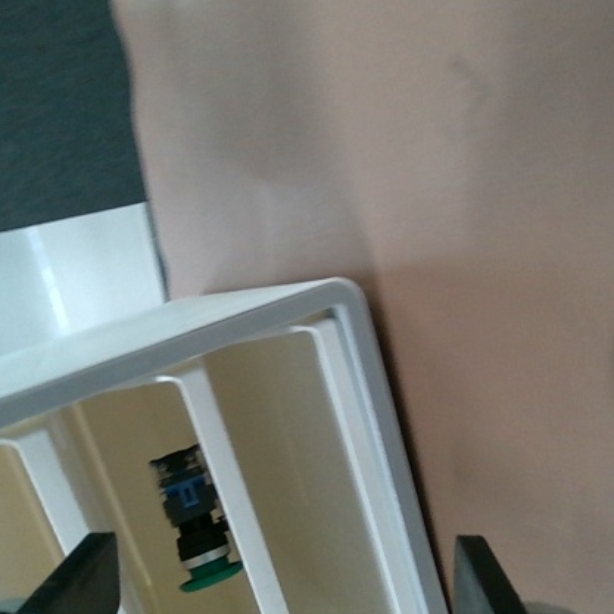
1. From the wrist camera view, how far is the green-capped button near (199,527) from the fingertips in meters? A rough figure will do. Tell me briefly.
About 0.17 m from the green-capped button near (199,527).
